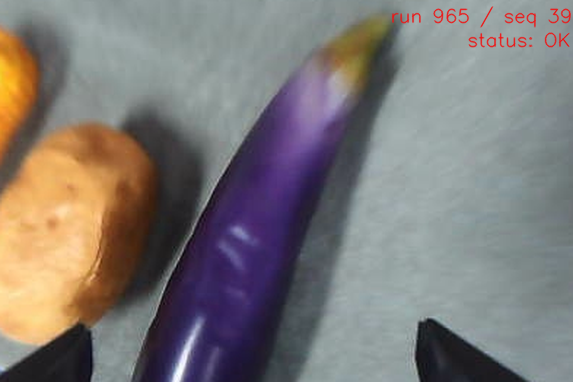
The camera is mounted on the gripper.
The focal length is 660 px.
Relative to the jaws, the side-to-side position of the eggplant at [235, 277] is 0.3 inches left.
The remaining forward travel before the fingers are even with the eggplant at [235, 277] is 3.9 inches.
